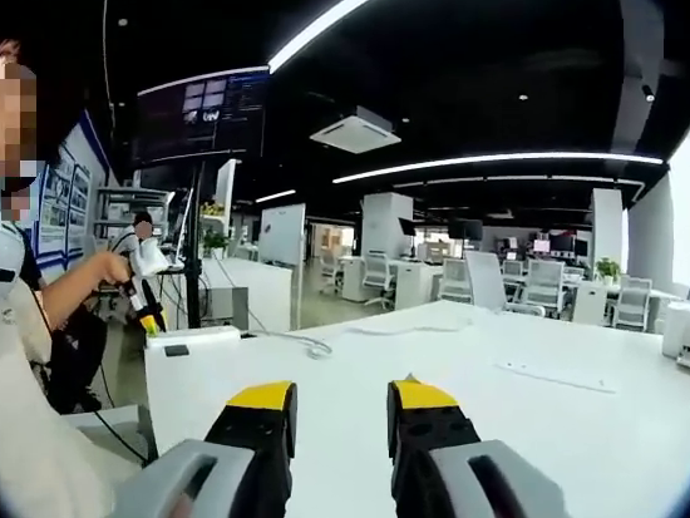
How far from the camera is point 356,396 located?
1.184 feet

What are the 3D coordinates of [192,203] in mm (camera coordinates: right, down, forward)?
(-583, -214, 879)

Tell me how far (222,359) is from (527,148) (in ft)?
14.651

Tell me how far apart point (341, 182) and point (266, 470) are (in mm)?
5230

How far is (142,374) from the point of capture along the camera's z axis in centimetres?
137.7

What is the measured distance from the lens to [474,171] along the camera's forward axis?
4482 millimetres

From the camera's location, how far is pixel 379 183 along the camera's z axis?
197.41 inches

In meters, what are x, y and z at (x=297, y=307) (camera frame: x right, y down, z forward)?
(-0.452, 0.470, 2.489)

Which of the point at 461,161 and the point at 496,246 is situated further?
the point at 496,246

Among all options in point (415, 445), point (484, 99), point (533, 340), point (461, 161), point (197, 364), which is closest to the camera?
point (415, 445)

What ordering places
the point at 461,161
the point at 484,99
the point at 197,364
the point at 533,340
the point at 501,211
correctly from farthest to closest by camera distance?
the point at 501,211 > the point at 461,161 > the point at 484,99 > the point at 533,340 > the point at 197,364

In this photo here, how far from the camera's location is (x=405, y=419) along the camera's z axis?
0.076 m

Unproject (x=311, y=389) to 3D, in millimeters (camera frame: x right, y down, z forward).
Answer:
(-51, 203, 374)

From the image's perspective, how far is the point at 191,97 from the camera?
708 mm

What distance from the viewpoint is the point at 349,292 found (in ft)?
14.890

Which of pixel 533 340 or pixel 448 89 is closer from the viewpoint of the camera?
pixel 533 340

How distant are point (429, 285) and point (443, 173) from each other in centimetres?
236.9

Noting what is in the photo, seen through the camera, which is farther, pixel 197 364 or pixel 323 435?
pixel 197 364

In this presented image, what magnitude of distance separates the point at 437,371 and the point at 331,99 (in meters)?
3.239

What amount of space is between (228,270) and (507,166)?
4723mm

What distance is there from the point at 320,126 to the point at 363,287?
8.511 feet

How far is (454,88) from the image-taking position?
7.527 feet

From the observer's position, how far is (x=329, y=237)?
5214 millimetres
